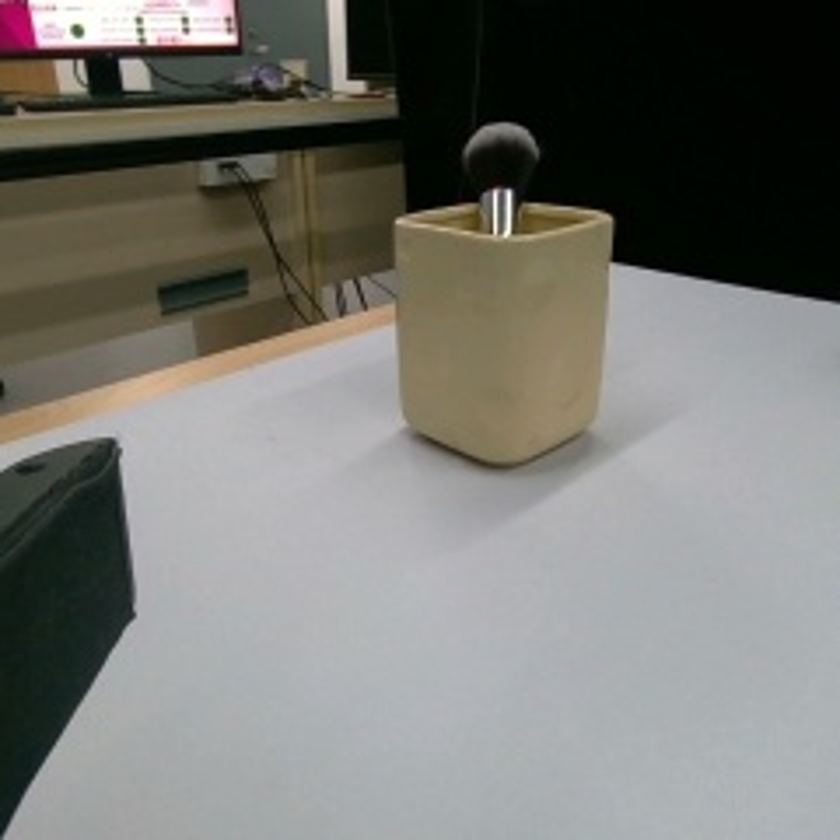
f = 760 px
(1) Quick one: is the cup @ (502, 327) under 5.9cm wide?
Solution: no
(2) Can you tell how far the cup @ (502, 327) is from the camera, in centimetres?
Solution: 32.5
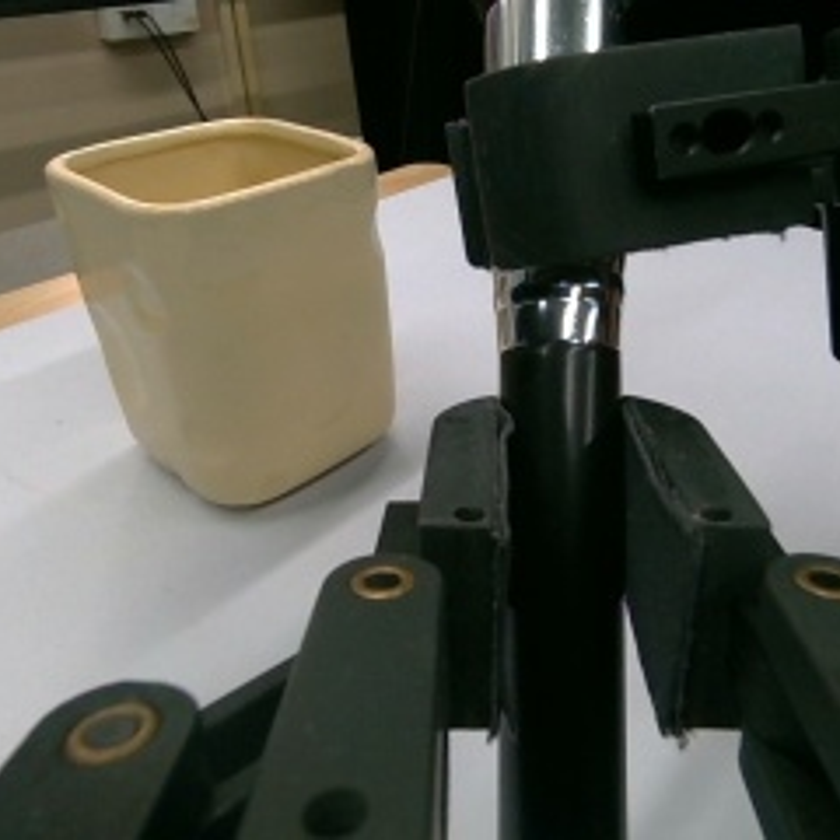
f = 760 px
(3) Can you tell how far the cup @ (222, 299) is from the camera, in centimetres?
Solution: 21.3
